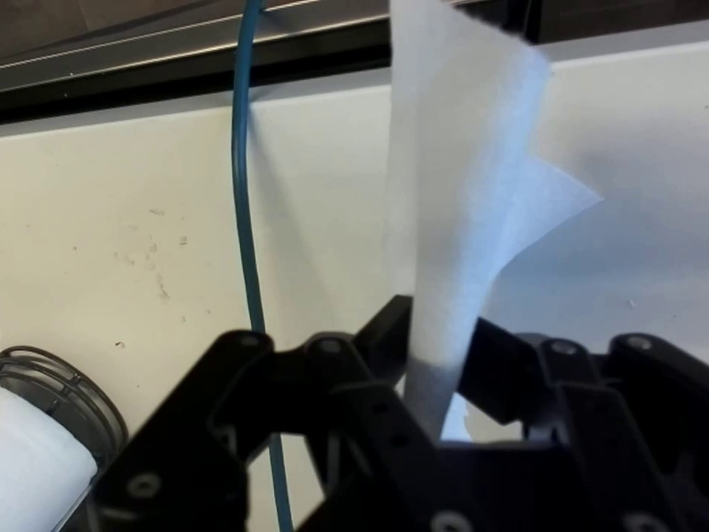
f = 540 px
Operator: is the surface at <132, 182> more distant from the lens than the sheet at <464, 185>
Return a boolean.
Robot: True
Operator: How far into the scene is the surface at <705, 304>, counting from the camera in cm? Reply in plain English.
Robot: Somewhere near 29.7 cm.
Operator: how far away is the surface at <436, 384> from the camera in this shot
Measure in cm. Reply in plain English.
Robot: 15.1 cm, roughly.
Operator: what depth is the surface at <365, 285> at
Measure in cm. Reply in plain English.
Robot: Its depth is about 35.5 cm.
